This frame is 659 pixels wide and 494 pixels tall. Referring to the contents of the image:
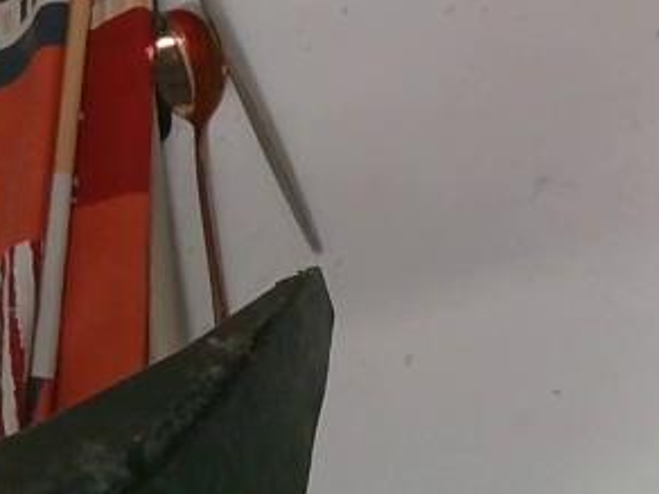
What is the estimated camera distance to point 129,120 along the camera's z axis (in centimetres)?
43.3

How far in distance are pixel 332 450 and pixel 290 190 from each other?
0.117m

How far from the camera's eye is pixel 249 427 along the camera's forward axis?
10.9cm

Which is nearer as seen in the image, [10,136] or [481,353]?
[481,353]

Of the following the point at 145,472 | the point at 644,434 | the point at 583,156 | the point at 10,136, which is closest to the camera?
the point at 145,472

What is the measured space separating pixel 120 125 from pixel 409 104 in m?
0.137

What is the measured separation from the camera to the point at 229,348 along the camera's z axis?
0.111 metres

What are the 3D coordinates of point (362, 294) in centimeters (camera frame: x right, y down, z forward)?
(1.5, 2.1, 40.2)

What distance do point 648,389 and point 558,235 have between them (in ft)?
0.238

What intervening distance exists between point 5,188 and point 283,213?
0.443 ft

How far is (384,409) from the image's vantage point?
1.281 feet

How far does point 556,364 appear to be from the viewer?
36.4 centimetres

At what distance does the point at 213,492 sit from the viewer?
9.8 centimetres

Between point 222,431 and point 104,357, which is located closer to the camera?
point 222,431

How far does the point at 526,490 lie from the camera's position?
36.3 cm

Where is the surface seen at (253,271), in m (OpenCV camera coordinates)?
(-0.033, 0.011, 0.423)

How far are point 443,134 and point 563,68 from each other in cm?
6.2

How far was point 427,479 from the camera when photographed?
38.0cm

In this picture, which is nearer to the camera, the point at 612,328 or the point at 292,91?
the point at 612,328

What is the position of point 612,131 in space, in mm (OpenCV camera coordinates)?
(122, -49, 367)

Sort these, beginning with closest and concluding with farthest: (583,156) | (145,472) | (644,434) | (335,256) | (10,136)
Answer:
1. (145,472)
2. (644,434)
3. (583,156)
4. (335,256)
5. (10,136)

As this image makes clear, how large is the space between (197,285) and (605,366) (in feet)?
0.624

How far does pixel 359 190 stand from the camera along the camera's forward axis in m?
0.409
